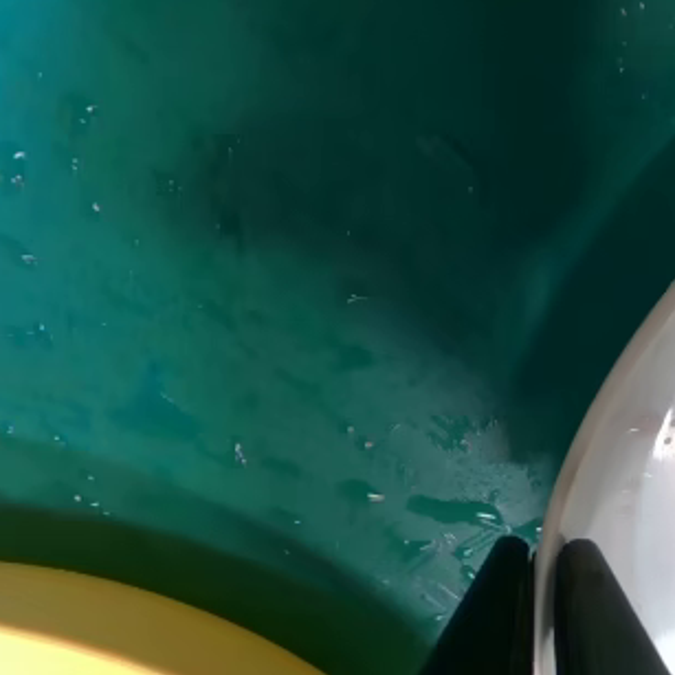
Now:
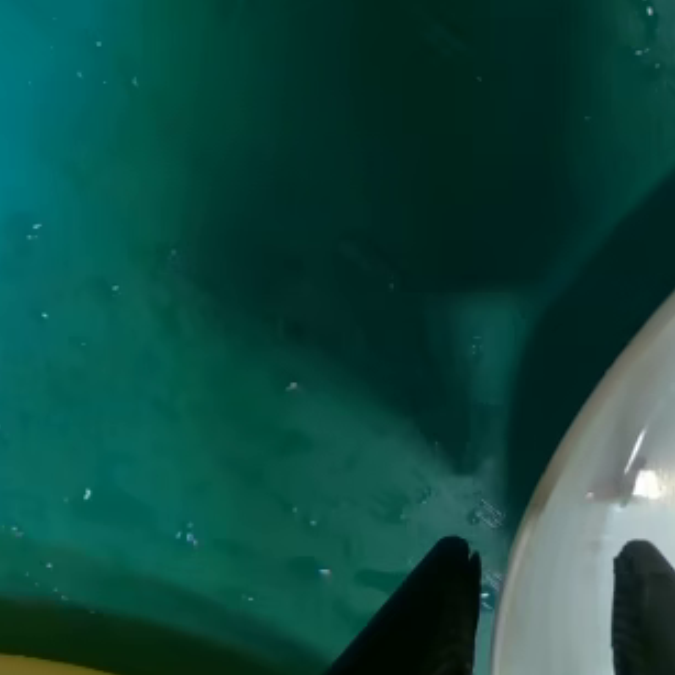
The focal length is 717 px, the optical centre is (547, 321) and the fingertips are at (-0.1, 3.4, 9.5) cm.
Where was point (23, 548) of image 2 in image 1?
[65, 459]
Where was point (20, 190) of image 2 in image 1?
[71, 64]
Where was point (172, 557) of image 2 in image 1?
[219, 475]
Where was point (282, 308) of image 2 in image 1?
[350, 210]
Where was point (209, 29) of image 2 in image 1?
out of view
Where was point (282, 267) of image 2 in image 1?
[352, 165]
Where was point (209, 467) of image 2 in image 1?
[264, 380]
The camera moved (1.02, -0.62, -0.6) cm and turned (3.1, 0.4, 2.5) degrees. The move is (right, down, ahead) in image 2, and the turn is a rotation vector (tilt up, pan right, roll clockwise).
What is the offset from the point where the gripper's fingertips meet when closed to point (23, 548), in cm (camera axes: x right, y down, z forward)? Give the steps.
Same point in image 1: (65, 459)
Lens distortion: small, but the point shifts too little to triangulate reliably
Estimated depth ≈ 11.5 cm
Right of the camera = (x - centre x) * depth / focal length = (23 - 547) * 11.5 / 717 = -8.4 cm
Down from the camera = (y - centre y) * depth / focal length = (548 - 321) * 11.5 / 717 = 3.6 cm
From the fingertips = (right, down, depth) - fingertips = (-8.4, 3.6, 11.5) - (-0.1, 3.4, 9.5) = (-8.3, 0.2, 2.0) cm
Between the fingers? no
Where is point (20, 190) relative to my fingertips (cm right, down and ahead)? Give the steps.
Same point in image 1: (71, 64)
Lens distortion: small
With the camera's turn undone = (71, 64) rotated by (-3.1, -0.4, -2.5) degrees = (62, 127)
Shift in y = 127 - 190 = -63 px
Pixels from centre = 127 - 321 = -194 px
Depth = (focal length * move down - pixels from centre * move ahead) / shift = (717 * (-0.62) - (-194) * (-0.6)) / (-63) = (-444.54 - 116.4) / (-63) = -560.94 / (-63) = 8.9 cm
Right of the camera = (x - centre x) * depth / focal length = (20 - 547) * 8.9 / 717 = -6.5 cm
Down from the camera = (y - centre y) * depth / focal length = (190 - 321) * 8.9 / 717 = -1.6 cm
From the fingertips = (right, down, depth) - fingertips = (-6.5, -1.6, 8.9) - (-0.1, 3.4, 9.5) = (-6.4, -5.0, -0.6) cm
Between the fingers? no
